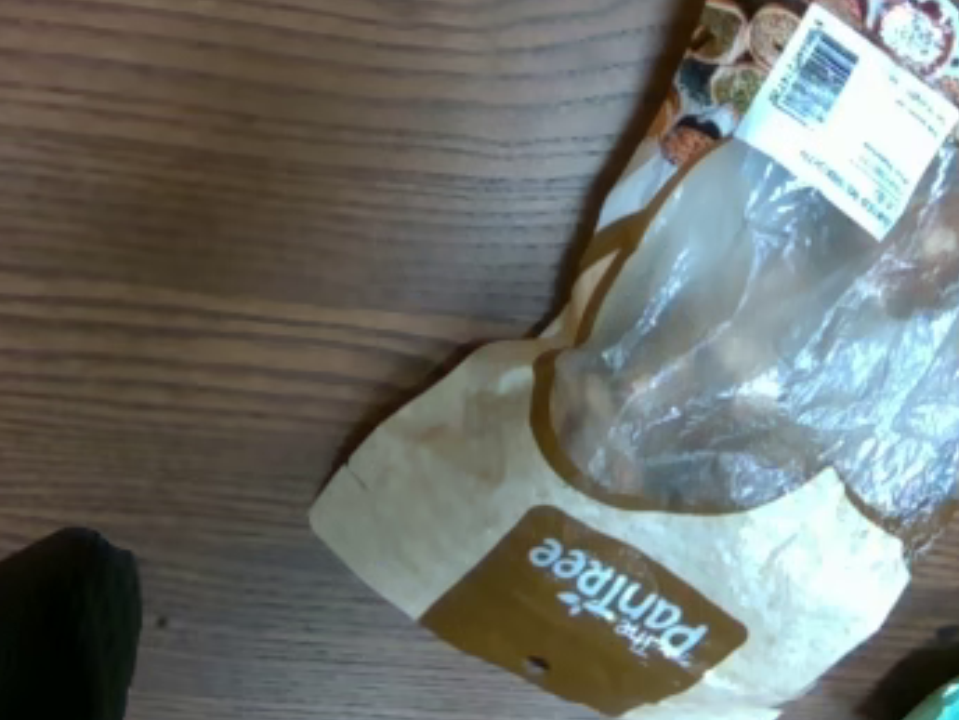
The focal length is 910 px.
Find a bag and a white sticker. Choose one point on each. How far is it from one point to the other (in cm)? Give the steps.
Bag: at (645, 506), depth ≈ 22.2 cm
White sticker: at (848, 121), depth ≈ 21.6 cm
Difference across the image ≈ 10.5 cm
Depth difference = 22.2 - 21.6 = 0.6 cm
Distance = √(difference across the image² + depth difference²) = √(10.5² + 0.6²) = 10.5 cm
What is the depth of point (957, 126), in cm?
22.3
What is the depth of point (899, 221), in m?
0.220
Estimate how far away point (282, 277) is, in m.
0.257
